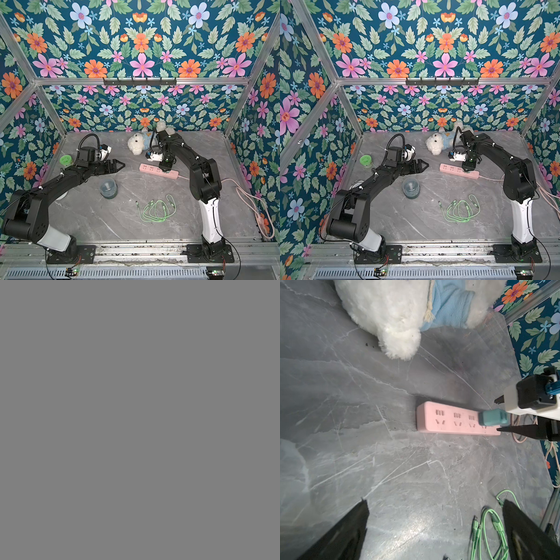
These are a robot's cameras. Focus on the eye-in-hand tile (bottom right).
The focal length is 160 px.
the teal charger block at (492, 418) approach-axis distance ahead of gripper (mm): 213
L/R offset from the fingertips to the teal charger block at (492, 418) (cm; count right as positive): 10.5
